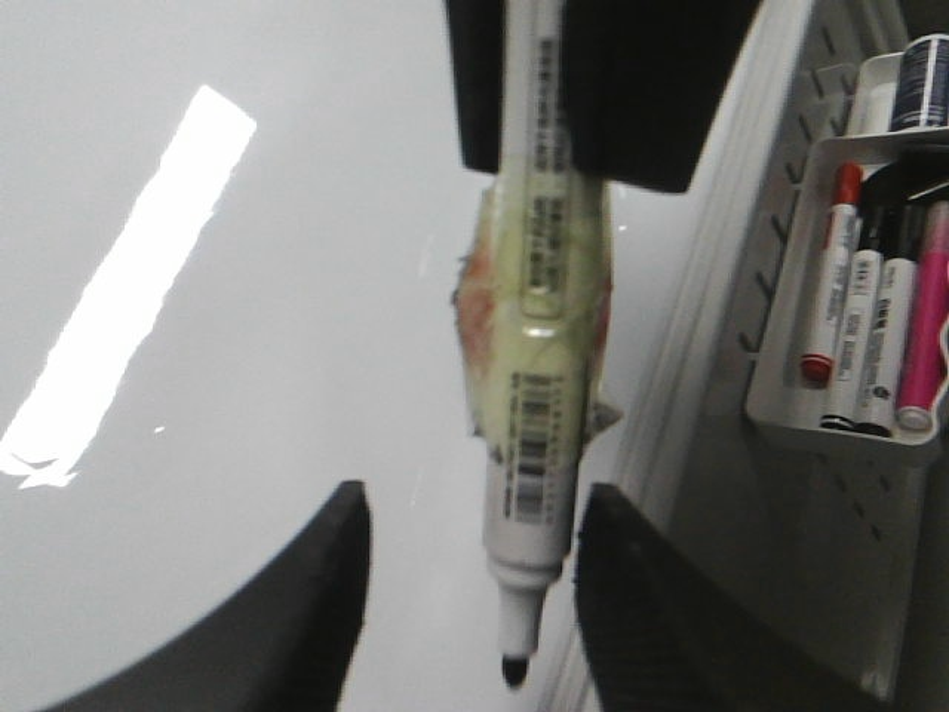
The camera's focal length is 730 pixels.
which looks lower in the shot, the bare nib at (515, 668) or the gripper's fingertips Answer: The bare nib at (515, 668).
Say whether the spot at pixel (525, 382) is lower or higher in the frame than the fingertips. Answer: Higher.
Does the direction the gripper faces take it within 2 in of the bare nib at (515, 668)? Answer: Yes.
